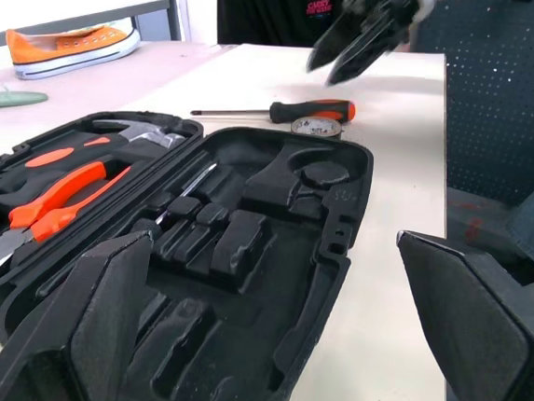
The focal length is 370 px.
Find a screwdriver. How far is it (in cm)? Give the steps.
Pixel: (335, 109)
Endpoints: (191, 111), (355, 111)
Apparent size = 355 - 191 = 164 px
True size ≈ 18.0 cm
Depth = focal length × true size / apparent size = 370 × 18.0 / 164 = 40.6 cm
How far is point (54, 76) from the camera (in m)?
0.612
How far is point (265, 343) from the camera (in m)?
0.169
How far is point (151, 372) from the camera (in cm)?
14.2
